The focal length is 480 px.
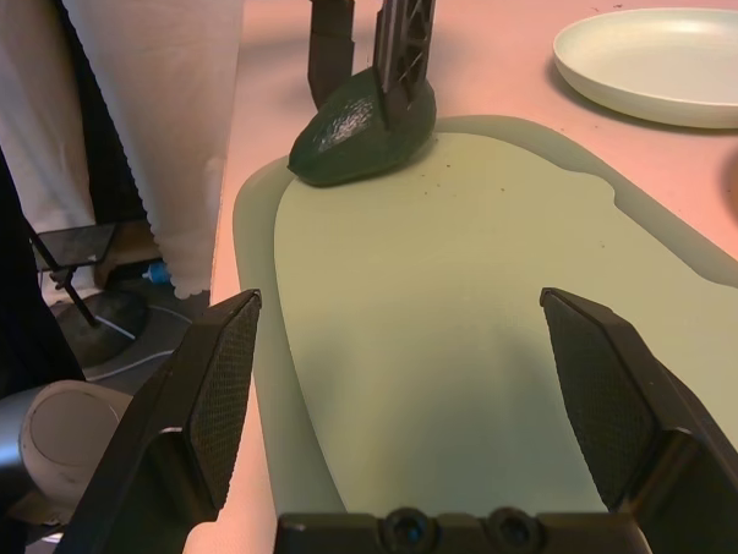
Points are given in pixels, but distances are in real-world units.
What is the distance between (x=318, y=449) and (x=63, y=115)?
1.107m

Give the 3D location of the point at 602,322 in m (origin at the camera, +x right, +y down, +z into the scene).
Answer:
(0.049, 0.010, 0.102)

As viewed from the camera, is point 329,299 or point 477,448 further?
point 329,299

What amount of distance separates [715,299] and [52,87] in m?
1.153

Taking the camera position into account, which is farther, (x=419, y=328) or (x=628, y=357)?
(x=419, y=328)

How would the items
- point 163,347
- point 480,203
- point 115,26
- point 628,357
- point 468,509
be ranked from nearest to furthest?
1. point 628,357
2. point 468,509
3. point 480,203
4. point 115,26
5. point 163,347

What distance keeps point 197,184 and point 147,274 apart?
313 mm

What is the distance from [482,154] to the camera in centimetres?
30.3

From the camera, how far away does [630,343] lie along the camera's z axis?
9.5 cm

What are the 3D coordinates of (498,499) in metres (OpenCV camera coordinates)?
(0.042, 0.072, 0.155)

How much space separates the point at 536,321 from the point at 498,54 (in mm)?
311

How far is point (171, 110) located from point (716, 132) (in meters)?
0.973

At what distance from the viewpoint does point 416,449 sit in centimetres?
16.9

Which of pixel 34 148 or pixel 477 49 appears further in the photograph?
pixel 34 148

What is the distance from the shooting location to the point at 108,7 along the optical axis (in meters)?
0.847

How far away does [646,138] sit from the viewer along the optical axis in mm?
307

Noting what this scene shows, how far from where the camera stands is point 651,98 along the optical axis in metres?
0.306

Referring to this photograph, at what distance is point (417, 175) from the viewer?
0.290 meters

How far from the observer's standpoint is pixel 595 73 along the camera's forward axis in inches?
14.56

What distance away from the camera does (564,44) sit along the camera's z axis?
14.91 inches

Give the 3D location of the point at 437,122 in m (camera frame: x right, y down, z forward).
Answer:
(0.048, -0.108, 0.338)

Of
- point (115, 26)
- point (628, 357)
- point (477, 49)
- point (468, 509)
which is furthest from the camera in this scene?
point (115, 26)

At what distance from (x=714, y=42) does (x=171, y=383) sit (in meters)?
0.480
